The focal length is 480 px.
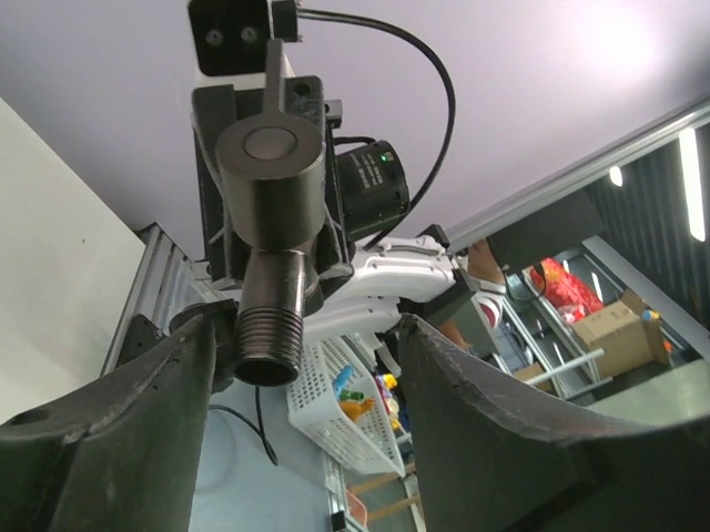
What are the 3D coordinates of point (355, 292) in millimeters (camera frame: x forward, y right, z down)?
(454, -1, 25)

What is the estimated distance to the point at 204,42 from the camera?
0.241 metres

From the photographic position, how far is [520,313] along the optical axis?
4654 millimetres

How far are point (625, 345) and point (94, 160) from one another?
4.328 metres

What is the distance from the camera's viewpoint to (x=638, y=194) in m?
4.049

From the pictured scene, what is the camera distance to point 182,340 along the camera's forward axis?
113mm

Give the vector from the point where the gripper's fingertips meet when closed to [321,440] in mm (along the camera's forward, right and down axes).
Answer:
(739, -50, 309)

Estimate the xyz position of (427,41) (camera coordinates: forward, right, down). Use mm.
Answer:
(676, 100, -314)

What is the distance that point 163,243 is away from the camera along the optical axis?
2.415ft

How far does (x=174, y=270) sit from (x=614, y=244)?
4850 mm

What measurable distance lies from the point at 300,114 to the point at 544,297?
4636 mm

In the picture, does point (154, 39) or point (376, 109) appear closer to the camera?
point (154, 39)

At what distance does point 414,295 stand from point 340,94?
13.66 inches

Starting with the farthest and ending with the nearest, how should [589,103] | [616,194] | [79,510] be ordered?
[616,194]
[589,103]
[79,510]

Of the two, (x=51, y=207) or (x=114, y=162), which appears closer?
(x=51, y=207)

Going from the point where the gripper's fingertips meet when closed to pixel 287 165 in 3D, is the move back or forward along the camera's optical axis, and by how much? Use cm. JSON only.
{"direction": "back", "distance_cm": 2.1}

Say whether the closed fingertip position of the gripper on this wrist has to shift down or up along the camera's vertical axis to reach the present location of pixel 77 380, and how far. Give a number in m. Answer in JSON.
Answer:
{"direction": "down", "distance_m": 0.096}

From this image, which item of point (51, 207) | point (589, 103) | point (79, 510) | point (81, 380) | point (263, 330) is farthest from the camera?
point (589, 103)

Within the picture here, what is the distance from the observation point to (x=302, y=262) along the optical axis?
15.0cm

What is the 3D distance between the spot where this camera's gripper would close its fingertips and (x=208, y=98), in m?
0.137

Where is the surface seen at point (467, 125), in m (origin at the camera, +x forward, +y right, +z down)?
(0.764, 0.173, -0.219)

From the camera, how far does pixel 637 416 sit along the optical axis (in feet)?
12.971

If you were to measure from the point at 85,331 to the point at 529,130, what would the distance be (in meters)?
0.705

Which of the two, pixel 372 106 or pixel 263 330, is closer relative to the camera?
pixel 263 330

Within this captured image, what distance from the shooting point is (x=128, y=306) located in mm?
580

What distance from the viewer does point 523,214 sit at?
0.850 meters

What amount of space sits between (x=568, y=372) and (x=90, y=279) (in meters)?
4.346
